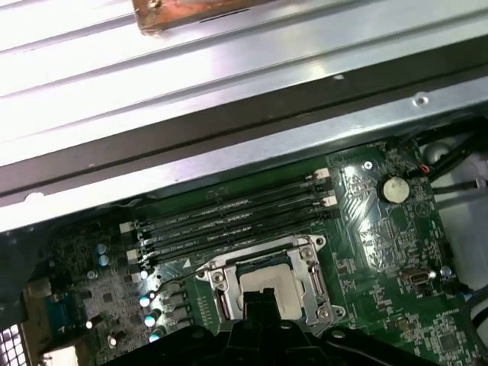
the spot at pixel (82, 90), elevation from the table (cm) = 0.0
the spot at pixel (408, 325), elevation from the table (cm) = 4.0
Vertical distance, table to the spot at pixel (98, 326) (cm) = 3.6
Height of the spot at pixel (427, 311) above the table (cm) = 3.9
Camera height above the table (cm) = 26.5
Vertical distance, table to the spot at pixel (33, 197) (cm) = 17.9
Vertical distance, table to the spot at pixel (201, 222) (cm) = 3.3
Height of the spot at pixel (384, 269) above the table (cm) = 3.6
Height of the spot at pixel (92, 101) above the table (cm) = 0.0
